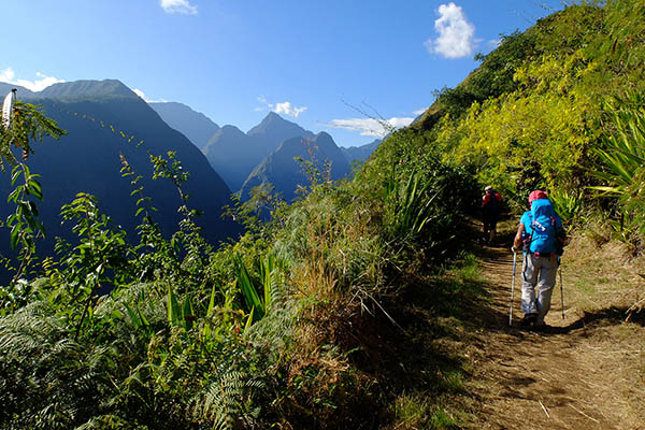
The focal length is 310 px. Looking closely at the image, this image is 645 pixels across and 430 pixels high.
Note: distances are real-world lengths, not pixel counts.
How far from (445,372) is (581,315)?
2.51 meters

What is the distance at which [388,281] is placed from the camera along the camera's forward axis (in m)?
4.08

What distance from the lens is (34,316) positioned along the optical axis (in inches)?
69.1

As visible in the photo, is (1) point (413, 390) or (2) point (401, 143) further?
(2) point (401, 143)

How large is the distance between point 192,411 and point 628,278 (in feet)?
19.6

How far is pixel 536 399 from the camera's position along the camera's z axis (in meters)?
2.57

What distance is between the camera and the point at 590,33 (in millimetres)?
6898

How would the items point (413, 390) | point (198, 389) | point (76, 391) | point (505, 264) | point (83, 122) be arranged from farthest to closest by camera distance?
point (83, 122)
point (505, 264)
point (413, 390)
point (198, 389)
point (76, 391)

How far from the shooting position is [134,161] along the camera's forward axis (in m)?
61.3

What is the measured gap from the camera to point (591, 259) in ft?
18.0

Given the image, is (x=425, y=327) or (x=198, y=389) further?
(x=425, y=327)

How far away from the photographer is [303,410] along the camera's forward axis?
2041 millimetres

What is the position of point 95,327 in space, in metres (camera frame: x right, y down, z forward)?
(-1.63, 0.81, 2.21)

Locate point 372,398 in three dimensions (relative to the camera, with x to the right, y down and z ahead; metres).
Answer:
(0.40, 1.46, 2.45)

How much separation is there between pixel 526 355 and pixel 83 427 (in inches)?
148

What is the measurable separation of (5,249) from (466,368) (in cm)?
6665

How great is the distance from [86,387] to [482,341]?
352 cm

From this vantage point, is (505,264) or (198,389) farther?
(505,264)

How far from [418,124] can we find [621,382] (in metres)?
53.6

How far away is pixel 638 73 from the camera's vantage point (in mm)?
4570

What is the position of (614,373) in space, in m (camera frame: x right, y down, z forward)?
(2.73, 1.48, 2.87)

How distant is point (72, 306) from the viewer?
2.40 meters

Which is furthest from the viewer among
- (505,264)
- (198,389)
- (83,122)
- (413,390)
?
(83,122)
